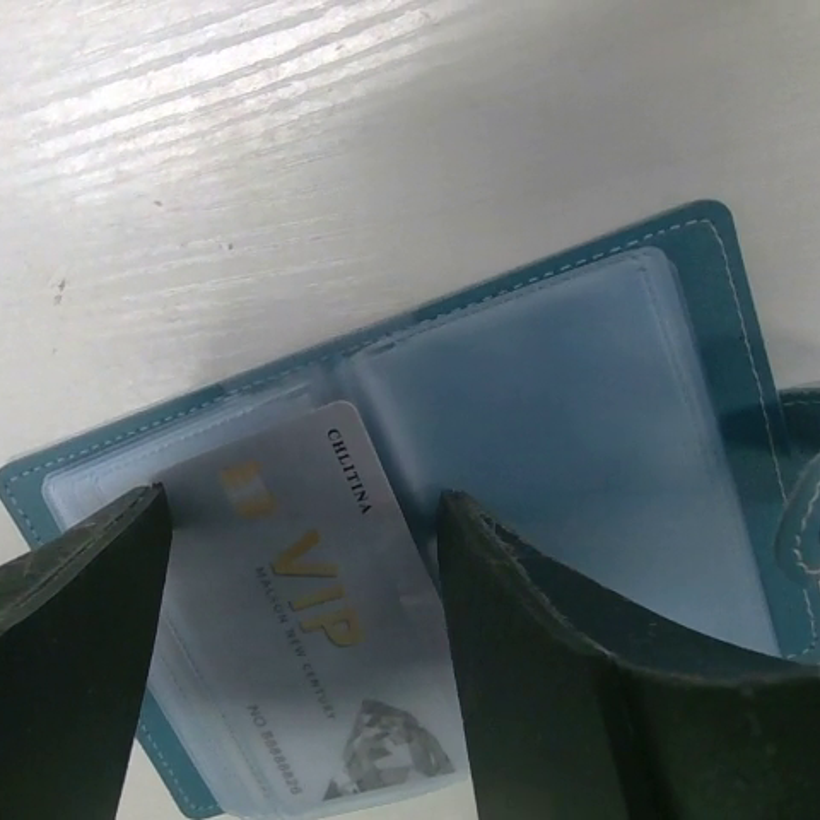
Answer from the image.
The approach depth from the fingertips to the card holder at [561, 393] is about 10 millimeters.
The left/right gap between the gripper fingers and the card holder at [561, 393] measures 48 millimeters right.
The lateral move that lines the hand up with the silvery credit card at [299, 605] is 1 millimeter left.
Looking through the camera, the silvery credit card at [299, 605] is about 154 millimeters away.
